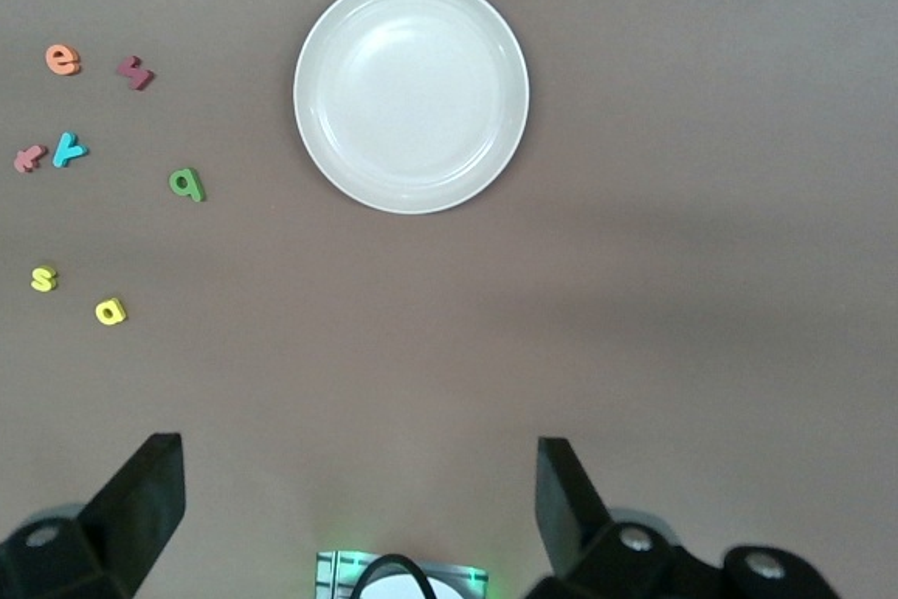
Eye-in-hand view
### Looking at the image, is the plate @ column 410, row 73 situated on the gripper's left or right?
Right

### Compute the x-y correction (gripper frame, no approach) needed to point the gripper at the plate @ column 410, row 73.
Right: 1.8 cm, up: 15.4 cm

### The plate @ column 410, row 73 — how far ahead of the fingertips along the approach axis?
37.7 cm

